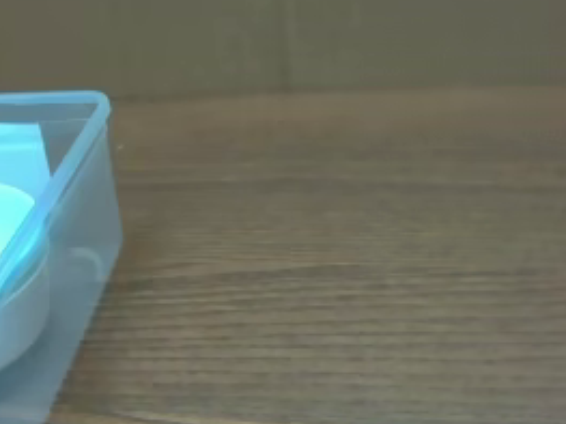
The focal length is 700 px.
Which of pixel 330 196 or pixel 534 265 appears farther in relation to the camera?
pixel 330 196

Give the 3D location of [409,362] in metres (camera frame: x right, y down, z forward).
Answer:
(0.061, 0.073, 0.342)

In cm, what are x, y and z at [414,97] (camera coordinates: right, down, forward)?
(10.8, -9.4, 60.1)

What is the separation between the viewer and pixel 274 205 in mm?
474

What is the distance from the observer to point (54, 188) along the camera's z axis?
12.36 inches

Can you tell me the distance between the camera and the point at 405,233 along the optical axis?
1.422 ft

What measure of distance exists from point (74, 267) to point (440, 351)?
0.187 metres

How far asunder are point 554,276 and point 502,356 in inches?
2.84

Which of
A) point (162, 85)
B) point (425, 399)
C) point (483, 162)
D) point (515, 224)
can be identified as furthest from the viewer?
point (162, 85)

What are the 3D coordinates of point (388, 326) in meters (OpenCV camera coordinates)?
(0.053, 0.059, 0.364)

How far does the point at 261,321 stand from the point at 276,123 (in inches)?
9.61

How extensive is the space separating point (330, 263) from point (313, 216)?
53mm

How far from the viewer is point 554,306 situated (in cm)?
36.9

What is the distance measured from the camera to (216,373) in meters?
0.343

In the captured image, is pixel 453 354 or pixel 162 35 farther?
pixel 162 35

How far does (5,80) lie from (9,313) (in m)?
0.450

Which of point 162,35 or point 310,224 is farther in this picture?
point 162,35

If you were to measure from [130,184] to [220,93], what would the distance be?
0.161 meters

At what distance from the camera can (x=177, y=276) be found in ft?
1.353

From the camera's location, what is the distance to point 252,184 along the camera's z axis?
0.499m

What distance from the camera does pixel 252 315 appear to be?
0.379 metres

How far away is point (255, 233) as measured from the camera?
44.5cm

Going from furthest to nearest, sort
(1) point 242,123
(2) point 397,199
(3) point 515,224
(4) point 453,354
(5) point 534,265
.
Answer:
1. (1) point 242,123
2. (2) point 397,199
3. (3) point 515,224
4. (5) point 534,265
5. (4) point 453,354
